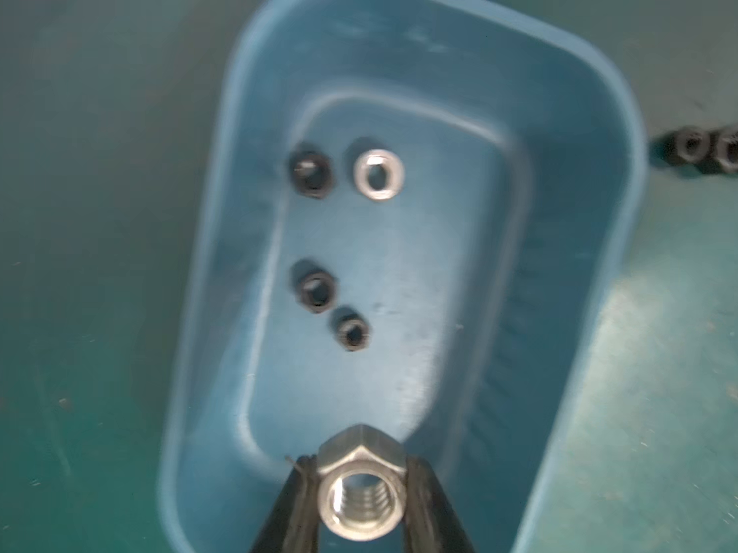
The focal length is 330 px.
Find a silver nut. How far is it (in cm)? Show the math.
Pixel: (360, 460)
Edges: (320, 482), (404, 482)
Apparent size = 404 - 320 = 84 px
Real size ≈ 2.1 cm
Depth = focal length × real size / apparent size = 330 × 2.1 / 84 = 8.2 cm
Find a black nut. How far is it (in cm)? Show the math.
Pixel: (310, 168)
Edges: (292, 180), (331, 170)
Apparent size = √((331 - 292)² + (180 - 170)²) = 40 px
Real size ≈ 2.1 cm
Depth = focal length × real size / apparent size = 330 × 2.1 / 40 = 17.3 cm
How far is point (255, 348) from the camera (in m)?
0.19
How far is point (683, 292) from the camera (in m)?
0.21
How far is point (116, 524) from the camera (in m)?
0.21
